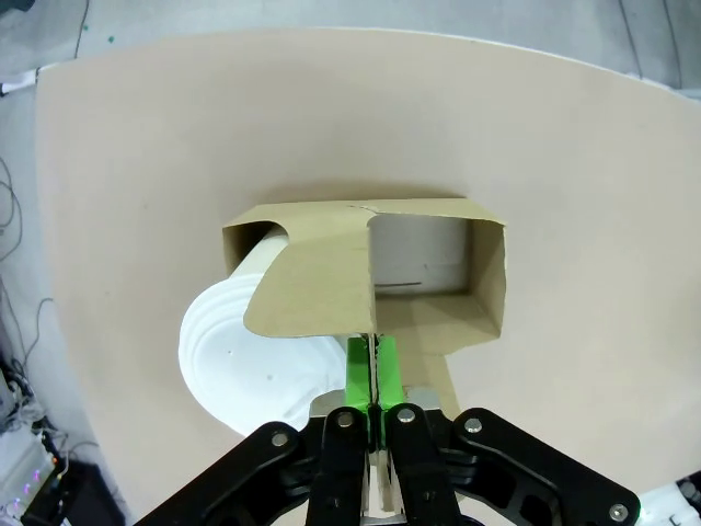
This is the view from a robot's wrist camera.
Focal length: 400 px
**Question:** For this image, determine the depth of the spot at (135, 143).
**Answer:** 29.7 centimeters, roughly.

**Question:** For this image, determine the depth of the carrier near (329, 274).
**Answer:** 17.5 centimeters, roughly.

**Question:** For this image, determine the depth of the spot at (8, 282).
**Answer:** 125.3 centimeters, roughly.

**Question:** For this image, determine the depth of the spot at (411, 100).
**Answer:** 29.4 centimeters, roughly.

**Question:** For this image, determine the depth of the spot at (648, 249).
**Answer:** 33.5 centimeters, roughly.

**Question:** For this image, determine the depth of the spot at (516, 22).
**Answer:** 100.9 centimeters, roughly.

